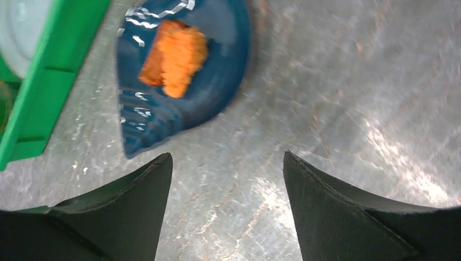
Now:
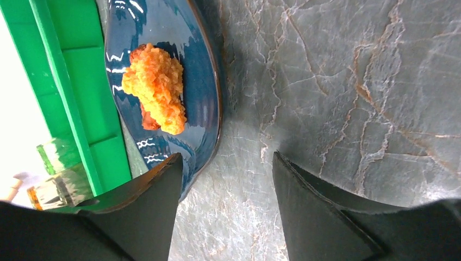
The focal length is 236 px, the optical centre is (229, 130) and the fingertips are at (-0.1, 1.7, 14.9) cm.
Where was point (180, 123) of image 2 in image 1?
[183, 91]
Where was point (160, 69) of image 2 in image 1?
[202, 50]
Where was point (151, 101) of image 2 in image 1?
[179, 66]
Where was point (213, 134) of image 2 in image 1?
[207, 112]
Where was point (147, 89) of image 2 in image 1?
[186, 56]
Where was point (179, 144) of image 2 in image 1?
[169, 106]
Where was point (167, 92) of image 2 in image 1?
[197, 66]
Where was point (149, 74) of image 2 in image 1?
[193, 48]
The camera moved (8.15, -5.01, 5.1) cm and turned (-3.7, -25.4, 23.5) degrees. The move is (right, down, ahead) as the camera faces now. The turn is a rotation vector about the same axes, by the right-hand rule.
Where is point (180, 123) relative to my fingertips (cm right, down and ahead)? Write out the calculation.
Match in image 1: (183, 91)
Lens distortion: small
Corrected for the turn = (183, 91) rotated by (3.7, 25.4, -23.5) degrees = (271, 76)
Disparity in x = 271 - 180 = 91 px
Pixels from centre = 271 - 229 = 42 px
Depth = (focal length * move right - pixels from centre * move ahead) / disparity = (236 * 8.15 - 42 * 5.1) / 91 = (1923.4 - 214.2) / 91 = 1709.2 / 91 = 18.8 cm
Right of the camera = (x - centre x) * depth / focal length = (180 - 229) * 18.8 / 236 = -3.9 cm
Down from the camera = (y - centre y) * depth / focal length = (123 - 130) * 18.8 / 236 = -0.6 cm
From the fingertips = (right, down, depth) - fingertips = (-3.9, -0.6, 18.8) - (-0.1, 1.7, 14.9) = (-3.8, -2.3, 3.9) cm
Between the fingers? no
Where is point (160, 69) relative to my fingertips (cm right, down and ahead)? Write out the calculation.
Match in image 1: (202, 50)
Lens distortion: small
Corrected for the turn = (202, 50) rotated by (3.7, 25.4, -23.5) degrees = (272, 28)
Disparity in x = 272 - 160 = 112 px
Pixels from centre = 272 - 229 = 43 px
Depth = (focal length * move right - pixels from centre * move ahead) / disparity = (236 * 8.15 - 43 * 5.1) / 112 = (1923.4 - 219.3) / 112 = 1704.1 / 112 = 15.2 cm
Right of the camera = (x - centre x) * depth / focal length = (160 - 229) * 15.2 / 236 = -4.4 cm
Down from the camera = (y - centre y) * depth / focal length = (69 - 130) * 15.2 / 236 = -3.9 cm
From the fingertips = (right, down, depth) - fingertips = (-4.4, -3.9, 15.2) - (-0.1, 1.7, 14.9) = (-4.3, -5.6, 0.3) cm
Between the fingers? no
